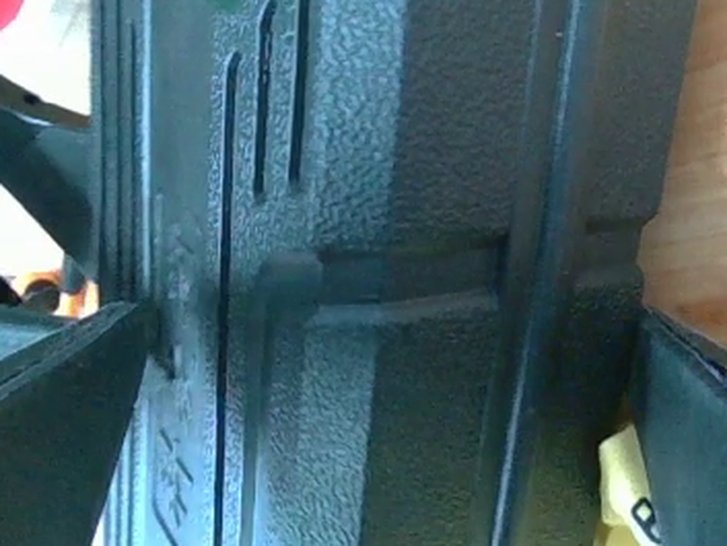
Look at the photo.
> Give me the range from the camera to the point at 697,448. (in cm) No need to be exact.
11 cm or so.
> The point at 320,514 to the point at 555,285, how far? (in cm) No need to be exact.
It's about 5 cm.
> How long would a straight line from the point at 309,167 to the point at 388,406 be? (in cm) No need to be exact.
It comes to 4 cm.
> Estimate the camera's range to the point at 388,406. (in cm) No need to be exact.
About 11 cm from the camera.
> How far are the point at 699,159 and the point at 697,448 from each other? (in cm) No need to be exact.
About 6 cm apart.
